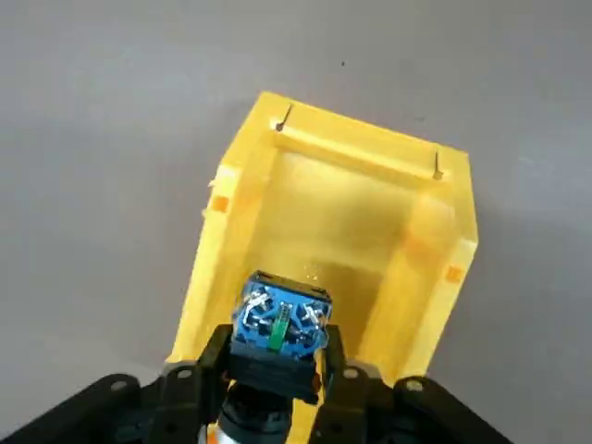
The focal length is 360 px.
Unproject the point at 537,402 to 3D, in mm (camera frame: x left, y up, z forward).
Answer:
(-158, -116, 234)

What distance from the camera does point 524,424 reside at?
23.7 centimetres

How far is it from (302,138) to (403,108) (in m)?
0.07

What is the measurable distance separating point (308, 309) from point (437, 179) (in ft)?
0.30

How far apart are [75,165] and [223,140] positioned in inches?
3.80

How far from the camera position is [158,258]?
0.761 ft

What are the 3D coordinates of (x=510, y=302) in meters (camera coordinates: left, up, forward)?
(-0.133, -0.047, 0.223)

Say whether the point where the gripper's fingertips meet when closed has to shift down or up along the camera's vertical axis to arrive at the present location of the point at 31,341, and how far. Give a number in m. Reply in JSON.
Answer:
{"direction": "down", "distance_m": 0.030}

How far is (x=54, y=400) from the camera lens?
0.26 metres

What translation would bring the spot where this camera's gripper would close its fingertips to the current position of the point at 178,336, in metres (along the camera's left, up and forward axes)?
(0.049, -0.002, 0.017)

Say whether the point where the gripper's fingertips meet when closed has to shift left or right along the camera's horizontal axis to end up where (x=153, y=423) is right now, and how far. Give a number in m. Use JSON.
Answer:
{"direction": "left", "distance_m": 0.024}

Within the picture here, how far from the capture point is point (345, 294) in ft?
0.73

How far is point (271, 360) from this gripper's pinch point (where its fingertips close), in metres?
0.03

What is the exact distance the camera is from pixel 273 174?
0.21 metres

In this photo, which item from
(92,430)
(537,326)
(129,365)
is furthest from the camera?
(129,365)

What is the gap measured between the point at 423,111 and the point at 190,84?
0.450 ft

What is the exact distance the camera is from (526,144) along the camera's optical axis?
0.21 m

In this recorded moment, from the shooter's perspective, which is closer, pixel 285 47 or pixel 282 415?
pixel 282 415

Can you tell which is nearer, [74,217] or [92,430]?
[92,430]

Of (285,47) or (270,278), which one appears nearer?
(270,278)

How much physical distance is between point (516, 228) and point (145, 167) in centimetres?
22.9

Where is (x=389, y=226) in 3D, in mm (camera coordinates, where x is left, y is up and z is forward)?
(-55, 1, 215)

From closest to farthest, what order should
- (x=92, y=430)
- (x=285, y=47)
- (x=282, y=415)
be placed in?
(x=92, y=430) → (x=282, y=415) → (x=285, y=47)

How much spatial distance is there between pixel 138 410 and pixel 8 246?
0.21 m

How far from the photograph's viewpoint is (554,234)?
214 millimetres

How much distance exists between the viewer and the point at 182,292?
23.5cm

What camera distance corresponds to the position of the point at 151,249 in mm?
231
